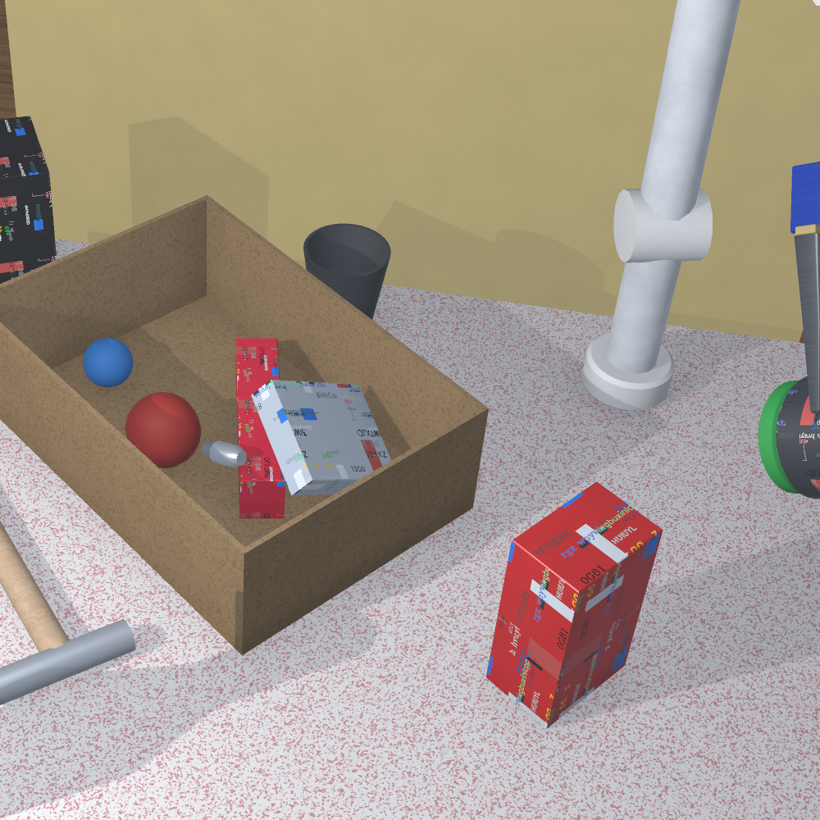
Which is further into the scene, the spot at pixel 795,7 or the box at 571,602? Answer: The spot at pixel 795,7.
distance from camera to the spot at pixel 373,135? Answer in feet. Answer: Roughly 5.7 feet from the viewpoint.
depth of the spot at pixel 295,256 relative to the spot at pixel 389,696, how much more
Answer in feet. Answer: Estimated 2.1 feet.
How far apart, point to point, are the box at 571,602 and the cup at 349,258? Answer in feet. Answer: Best guess: 1.8 feet.
